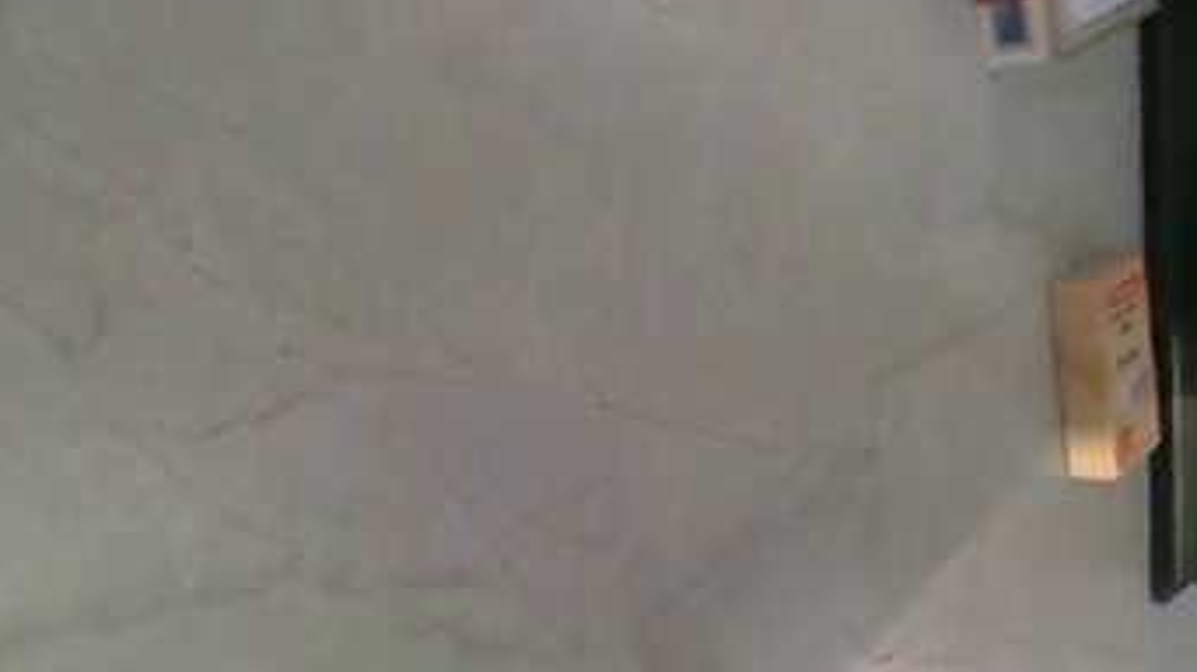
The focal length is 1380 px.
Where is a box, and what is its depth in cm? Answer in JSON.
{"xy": [1097, 309], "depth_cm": 37.9}
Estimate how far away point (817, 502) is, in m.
0.328
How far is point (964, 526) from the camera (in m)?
0.372
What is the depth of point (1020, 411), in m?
0.384
